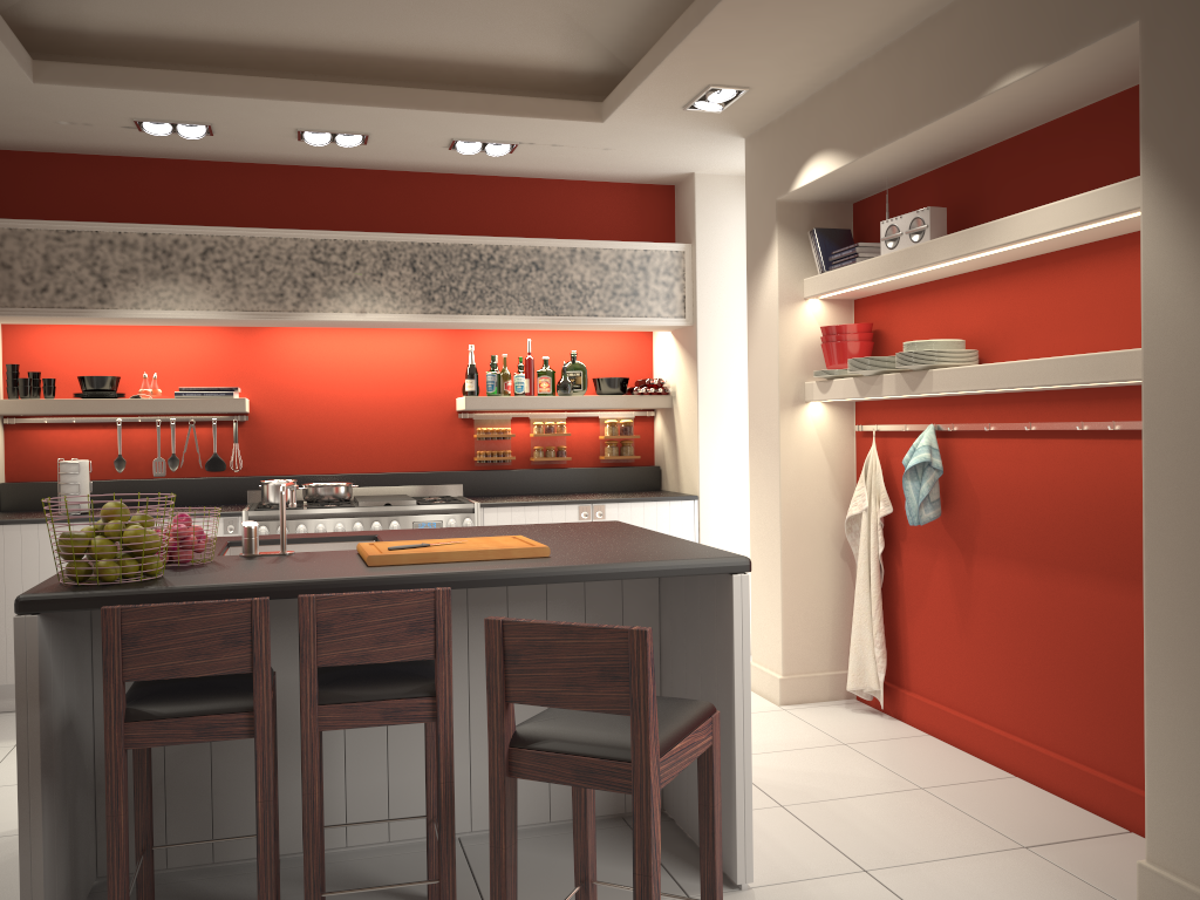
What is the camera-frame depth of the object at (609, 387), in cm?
695.5
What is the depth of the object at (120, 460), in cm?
626.1
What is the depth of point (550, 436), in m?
6.85
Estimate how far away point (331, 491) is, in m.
6.25
